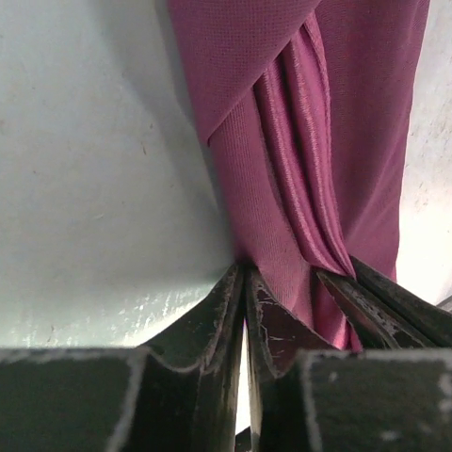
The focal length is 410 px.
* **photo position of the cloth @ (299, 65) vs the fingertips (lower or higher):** higher
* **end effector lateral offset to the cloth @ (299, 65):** right by 2 centimetres
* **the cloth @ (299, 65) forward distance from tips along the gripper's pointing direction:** 2 centimetres
